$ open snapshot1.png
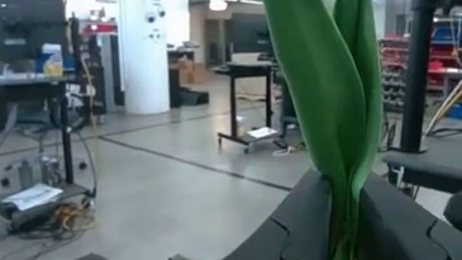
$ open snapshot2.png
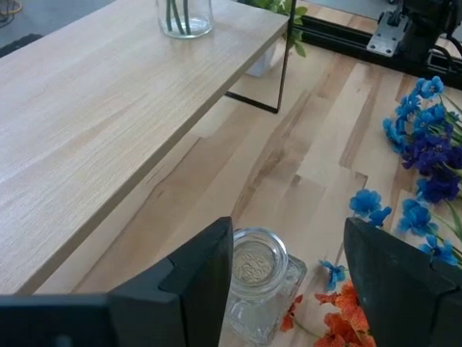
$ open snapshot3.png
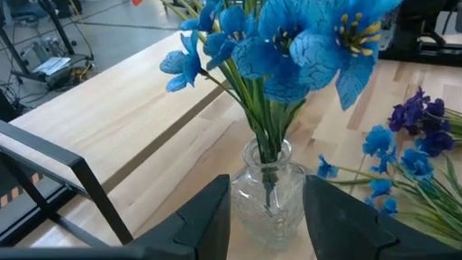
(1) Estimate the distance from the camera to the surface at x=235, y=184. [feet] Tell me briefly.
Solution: Estimated at 0.9 ft.
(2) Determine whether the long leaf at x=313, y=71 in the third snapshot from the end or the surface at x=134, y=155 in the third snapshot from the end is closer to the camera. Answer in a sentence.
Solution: The long leaf at x=313, y=71 in the third snapshot from the end sits closer.
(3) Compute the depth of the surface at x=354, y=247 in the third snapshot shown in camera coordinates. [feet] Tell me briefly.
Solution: Depth: 0.2 ft.
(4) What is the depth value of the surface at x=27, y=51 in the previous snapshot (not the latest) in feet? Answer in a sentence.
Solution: I'd estimate 1.0 ft.
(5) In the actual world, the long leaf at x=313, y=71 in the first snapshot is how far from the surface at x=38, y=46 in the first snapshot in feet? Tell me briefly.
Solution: Somewhere around 10.1 ft.
